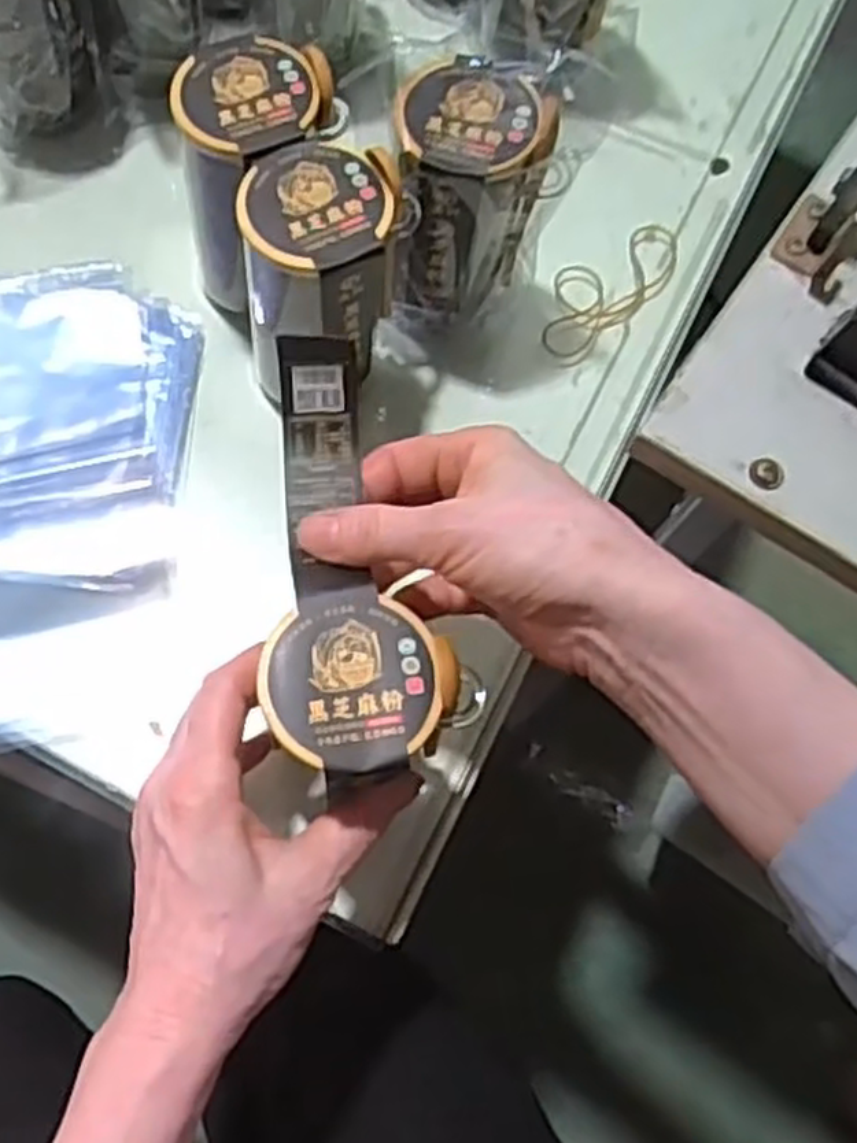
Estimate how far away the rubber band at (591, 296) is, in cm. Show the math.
Edge pixels: (541, 339), (675, 233)
Actual size ≈ 9.7 cm
Size in pixels = √((675 − 541)² + (339 − 233)²) = 171 px
Focal length ≈ 1030 px
Depth = focal length × actual size ÷ size in pixels = 1030 × 9.7 ÷ 171 = 58.4 cm
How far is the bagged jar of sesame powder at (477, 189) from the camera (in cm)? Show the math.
Edge pixels: (467, 58), (467, 317)
Actual size ≈ 13.0 cm
Size in pixels = 317 − 58 = 259 px
Depth = focal length × actual size ÷ size in pixels = 1030 × 13.0 ÷ 259 = 51.7 cm
